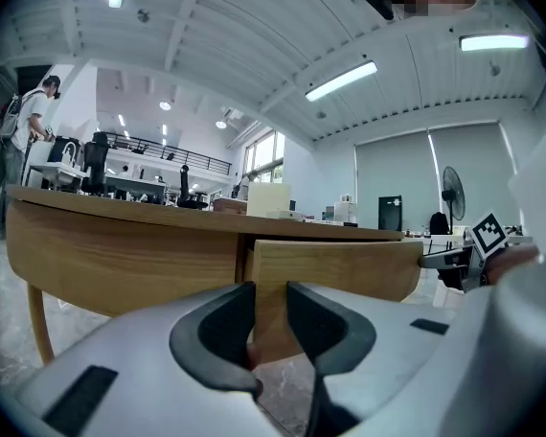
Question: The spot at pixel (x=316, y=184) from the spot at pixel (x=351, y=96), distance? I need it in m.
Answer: 2.30 m.

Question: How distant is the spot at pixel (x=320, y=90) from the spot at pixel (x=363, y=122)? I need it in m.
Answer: 1.70 m.

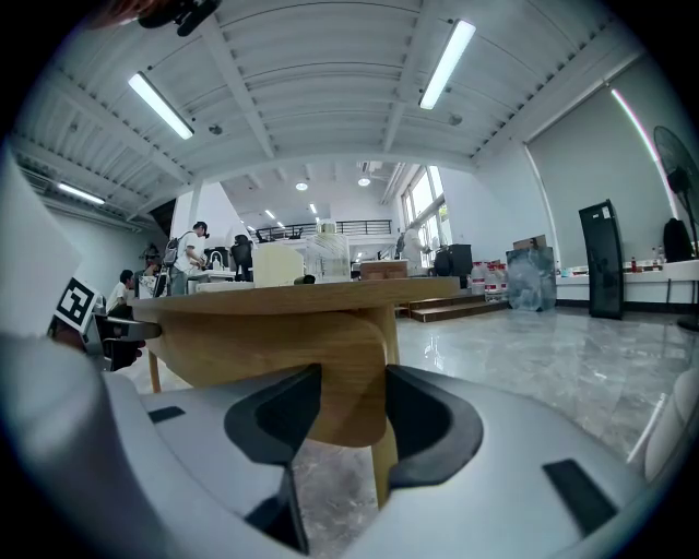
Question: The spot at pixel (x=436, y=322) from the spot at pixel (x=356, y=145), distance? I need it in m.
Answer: 3.01 m.

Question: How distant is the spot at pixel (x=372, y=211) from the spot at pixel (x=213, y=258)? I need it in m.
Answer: 6.63 m.

